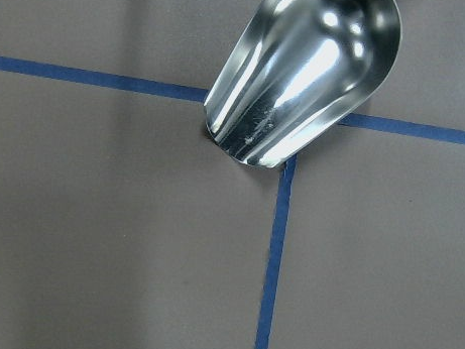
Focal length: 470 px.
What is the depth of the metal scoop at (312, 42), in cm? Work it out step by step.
Physical span ≈ 9.6 cm
Opposite edges: (257, 9), (380, 83)
Span in pixels = √((380 - 257)² + (83 - 9)²) = 144 px
Distance from the camera = focal length · physical span / span in pixels = 470 · 9.6 / 144 = 31.3 cm
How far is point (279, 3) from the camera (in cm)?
31.4
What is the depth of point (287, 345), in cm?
34.5
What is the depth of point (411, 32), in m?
0.348
